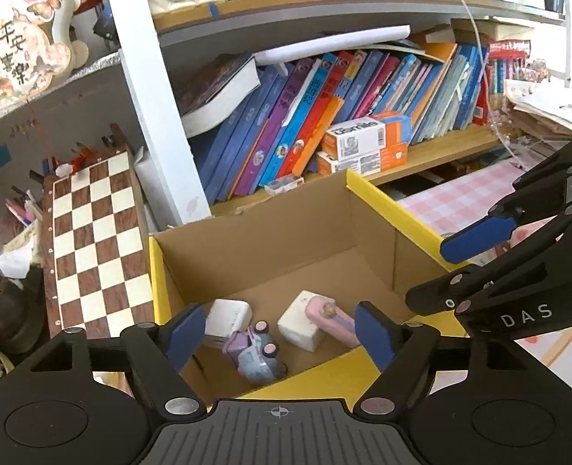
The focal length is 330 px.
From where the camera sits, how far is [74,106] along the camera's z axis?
0.518m

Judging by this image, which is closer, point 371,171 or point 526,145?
point 371,171

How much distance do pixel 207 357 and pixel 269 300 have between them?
0.336 ft

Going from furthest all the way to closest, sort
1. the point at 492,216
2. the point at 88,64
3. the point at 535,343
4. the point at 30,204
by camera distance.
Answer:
the point at 30,204, the point at 88,64, the point at 535,343, the point at 492,216

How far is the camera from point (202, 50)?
0.551 metres

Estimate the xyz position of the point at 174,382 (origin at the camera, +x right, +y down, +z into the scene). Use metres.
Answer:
(-0.025, 0.034, 0.068)

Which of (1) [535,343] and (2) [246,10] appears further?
(2) [246,10]

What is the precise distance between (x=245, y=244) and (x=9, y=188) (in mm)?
562

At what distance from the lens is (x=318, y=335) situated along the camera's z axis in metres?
0.316

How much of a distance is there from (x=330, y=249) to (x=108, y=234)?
10.97 inches

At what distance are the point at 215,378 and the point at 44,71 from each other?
371 millimetres

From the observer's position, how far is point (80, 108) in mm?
524

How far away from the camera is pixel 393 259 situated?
1.118 feet

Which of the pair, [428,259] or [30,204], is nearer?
[428,259]

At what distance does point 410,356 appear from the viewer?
7.9 cm

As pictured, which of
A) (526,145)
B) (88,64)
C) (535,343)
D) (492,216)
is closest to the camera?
(492,216)

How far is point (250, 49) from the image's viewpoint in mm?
573

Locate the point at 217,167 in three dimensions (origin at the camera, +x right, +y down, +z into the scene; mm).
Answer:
(-102, -96, 485)

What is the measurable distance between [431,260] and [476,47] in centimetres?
57.3

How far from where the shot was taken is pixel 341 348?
0.322m

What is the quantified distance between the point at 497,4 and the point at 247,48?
1.612 feet

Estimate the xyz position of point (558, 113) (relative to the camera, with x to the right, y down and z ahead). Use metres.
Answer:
(0.514, -0.221, 0.441)

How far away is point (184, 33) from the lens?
40.1 cm
